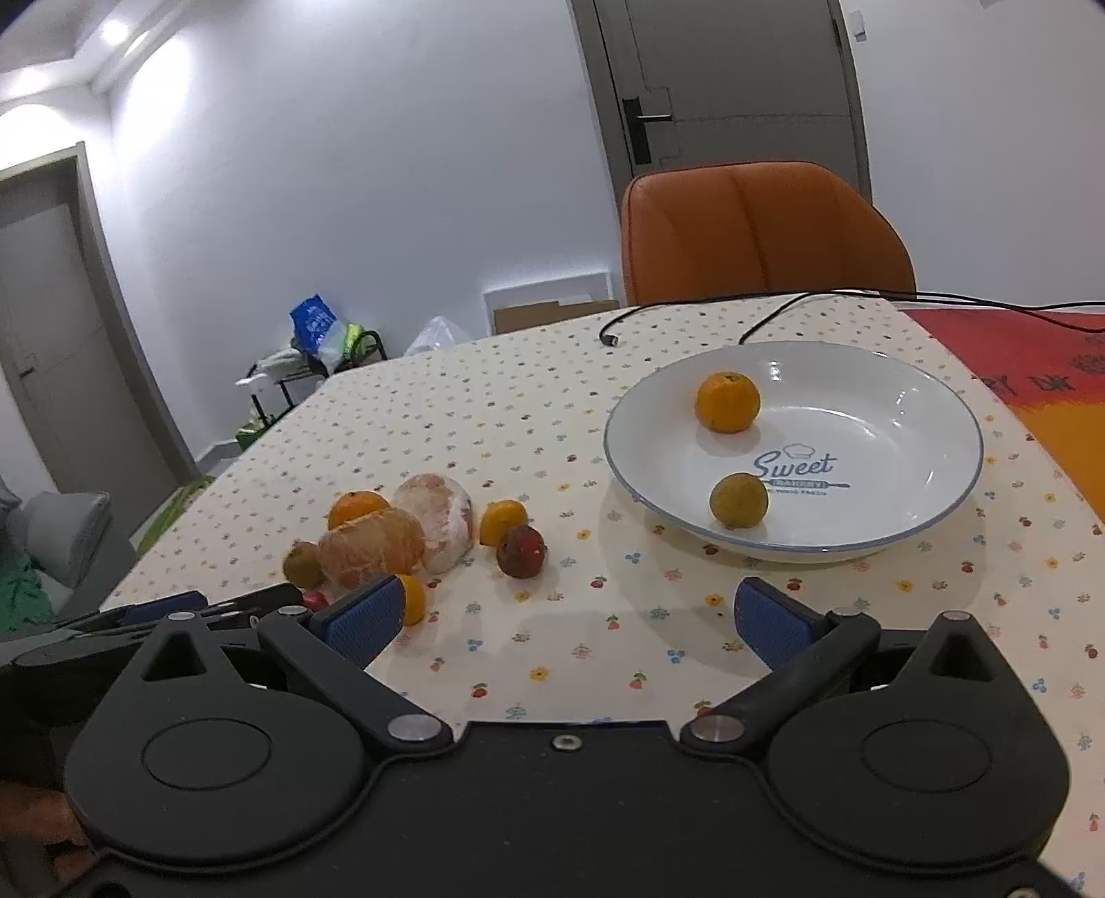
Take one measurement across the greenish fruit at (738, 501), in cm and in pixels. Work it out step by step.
Physical size: about 2.9 cm
Edge pixels: (708, 501), (769, 501)
Size in pixels = 769 - 708 = 61 px
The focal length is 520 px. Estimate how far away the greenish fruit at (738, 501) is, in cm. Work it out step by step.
Depth = focal length * physical size / size in pixels = 520 * 2.9 / 61 = 24.7 cm
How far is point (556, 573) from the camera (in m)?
0.249
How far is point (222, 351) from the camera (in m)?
2.070
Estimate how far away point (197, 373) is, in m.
2.158
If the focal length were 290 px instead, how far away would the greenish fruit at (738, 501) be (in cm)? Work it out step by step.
Depth = focal length * physical size / size in pixels = 290 * 2.9 / 61 = 13.8 cm
